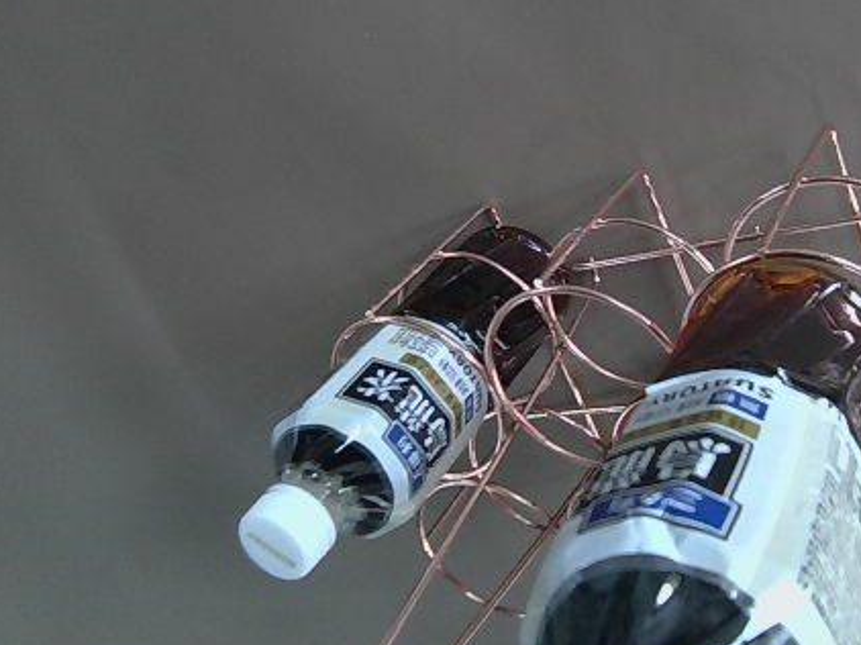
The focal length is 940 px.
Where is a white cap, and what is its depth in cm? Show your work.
Pixel: (286, 531)
Edges: (258, 563), (317, 498)
Span in pixels = sqrt((317 - 258)^2 + (563 - 498)^2) = 88 px
True span: about 3.1 cm
Distance from the camera = focal length * true span / span in pixels = 940 * 3.1 / 88 = 33.1 cm
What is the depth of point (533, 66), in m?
0.431
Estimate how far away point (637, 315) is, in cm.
47.0
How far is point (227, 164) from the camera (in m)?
0.515
